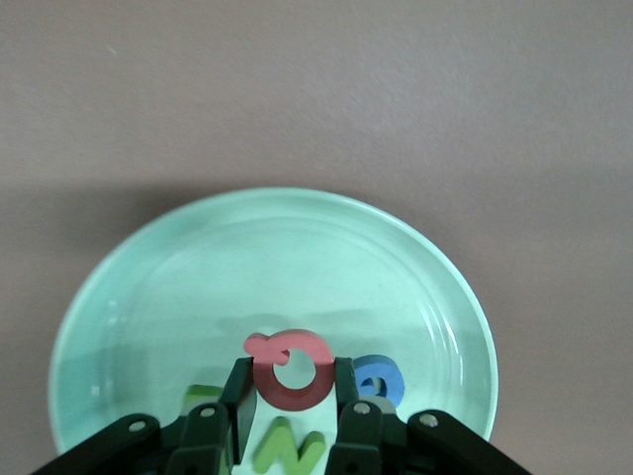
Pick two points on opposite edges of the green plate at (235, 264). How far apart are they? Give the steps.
True size ≈ 17.7 cm
Edge pixels: (64, 322), (482, 309)
Size in the image = √((482 - 64)² + (322 - 309)²) = 418 px
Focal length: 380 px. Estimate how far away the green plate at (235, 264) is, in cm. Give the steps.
Depth = focal length · true size / size in the image = 380 · 17.7 / 418 = 16.1 cm
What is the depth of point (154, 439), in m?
0.11
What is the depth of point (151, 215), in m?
0.17
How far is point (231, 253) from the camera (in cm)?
17.5
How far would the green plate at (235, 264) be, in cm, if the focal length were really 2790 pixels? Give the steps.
Depth = focal length · true size / size in the image = 2790 · 17.7 / 418 = 118.1 cm
